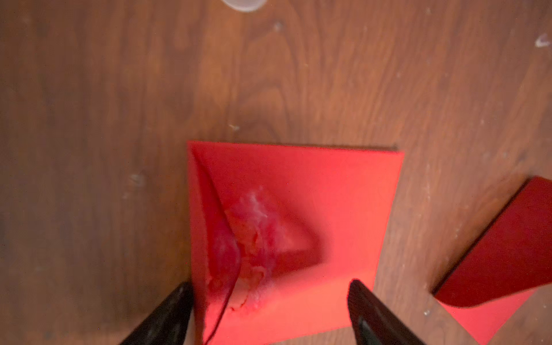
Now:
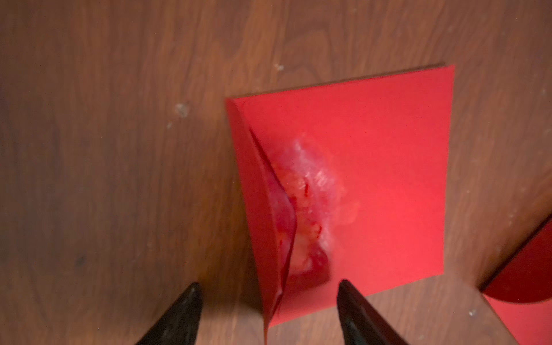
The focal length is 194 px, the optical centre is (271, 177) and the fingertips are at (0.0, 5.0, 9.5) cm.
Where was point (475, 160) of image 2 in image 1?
[425, 188]
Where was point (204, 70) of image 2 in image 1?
[156, 139]
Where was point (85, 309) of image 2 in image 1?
out of view
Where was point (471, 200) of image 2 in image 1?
[423, 222]
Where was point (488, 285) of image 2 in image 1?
[439, 289]
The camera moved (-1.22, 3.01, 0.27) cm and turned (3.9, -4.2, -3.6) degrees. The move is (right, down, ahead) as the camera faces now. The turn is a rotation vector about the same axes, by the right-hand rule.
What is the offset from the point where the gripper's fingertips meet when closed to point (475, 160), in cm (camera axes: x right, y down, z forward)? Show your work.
In image 1: (425, 188)
Lens distortion: small
Without the rotation = (425, 188) rotated by (-3.9, 4.2, 3.6) degrees = (450, 213)
Disparity in y = 213 − 160 = 53 px
Pixels from centre = 213 − 177 = 36 px
Depth = (focal length × move down − pixels from centre × move ahead) / disparity = (194 × 3.01 − 36 × 0.27) / 53 = (583.94 − 9.72) / 53 = 574.22 / 53 = 10.8 cm
Right of the camera = (x − centre x) × depth / focal length = (475 − 271) × 10.8 / 194 = 11.4 cm
Down from the camera = (y − centre y) × depth / focal length = (160 − 177) × 10.8 / 194 = -0.9 cm
Offset = (right, down, depth) − fingertips = (11.4, -0.9, 10.8) − (0.0, 5.0, 9.5) = (11.4, -5.9, 1.3) cm
Would closing now pinch that exact spot? no
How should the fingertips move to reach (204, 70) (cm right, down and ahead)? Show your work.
In image 1: (156, 139)
Lens distortion: small
Without the rotation = (156, 139) rotated by (-3.9, 4.2, 3.6) degrees = (178, 147)
Disparity in y = 147 − 70 = 77 px
Pixels from centre = 147 − 177 = -30 px
Depth = (focal length × move down − pixels from centre × move ahead) / disparity = (194 × 3.01 − (-30) × 0.27) / 77 = (583.94 − (-8.1)) / 77 = 592.04 / 77 = 7.7 cm
Right of the camera ≈ -2.7 cm
Down from the camera ≈ -4.0 cm
Offset = (right, down, depth) − fingertips = (-2.7, -4.0, 7.7) − (0.0, 5.0, 9.5) = (-2.7, -9.0, -1.8) cm
Would closing now pinch that exact spot? no
